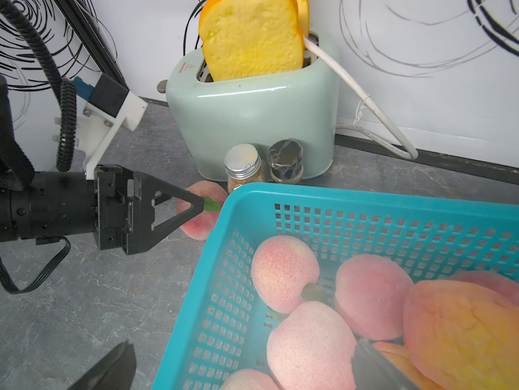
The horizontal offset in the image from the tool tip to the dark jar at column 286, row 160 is 46 mm to the right.
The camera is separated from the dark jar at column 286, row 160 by 266 mm.
